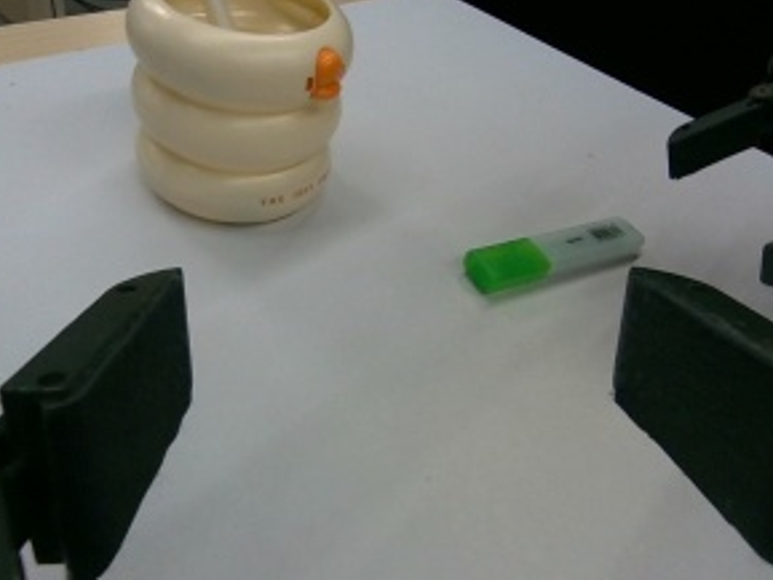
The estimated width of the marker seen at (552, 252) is 1.0 inches.
